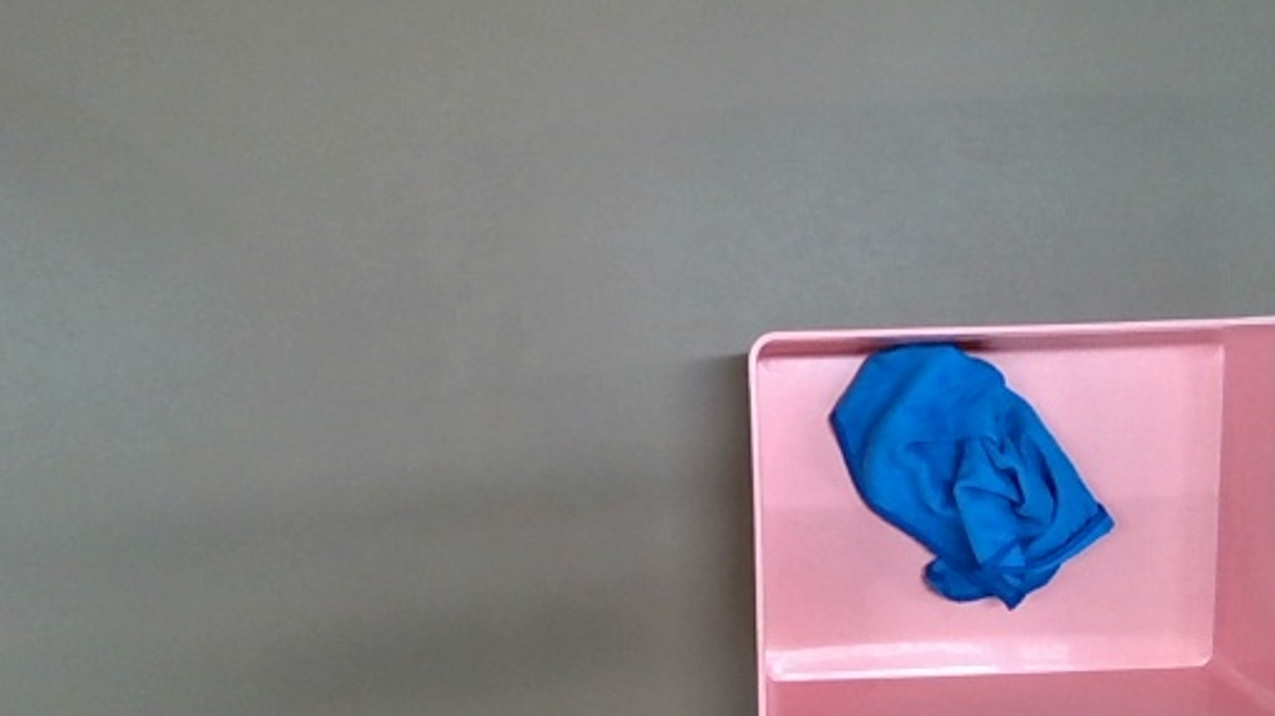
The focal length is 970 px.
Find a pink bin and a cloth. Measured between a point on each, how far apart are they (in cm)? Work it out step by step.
Pink bin: pixel (1178, 634), depth ≈ 63.6 cm
Cloth: pixel (951, 455), depth ≈ 58.9 cm
Offset in the image plane ≈ 20.2 cm
Depth offset = 63.6 - 58.9 = 4.7 cm
Straight-line distance = sqrt(offset in the image plane^2 + depth offset^2) = sqrt(20.2^2 + 4.7^2) = 20.7 cm
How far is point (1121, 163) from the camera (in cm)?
59.4
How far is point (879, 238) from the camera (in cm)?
60.3
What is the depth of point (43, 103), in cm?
59.7
